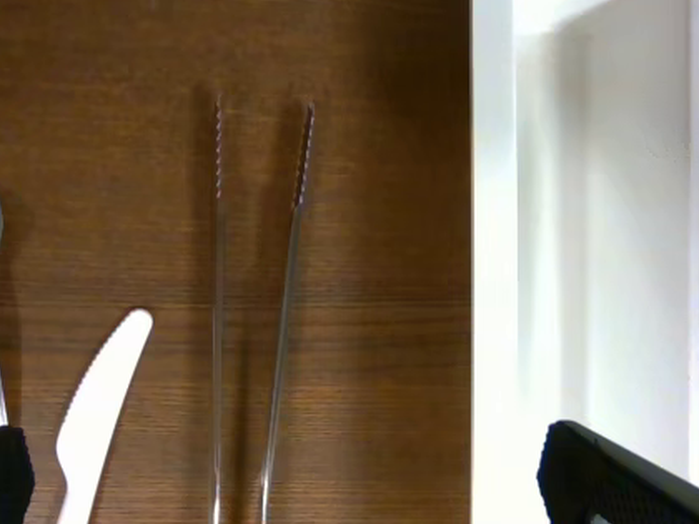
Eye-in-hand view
Should you shift left or right to be lined up with the white knife @ (97, 401)? Answer in JSON. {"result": "left"}
if the hand moves 30 cm straight ahead, does it still fall short of the white knife @ (97, 401)
Answer in JSON. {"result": false}
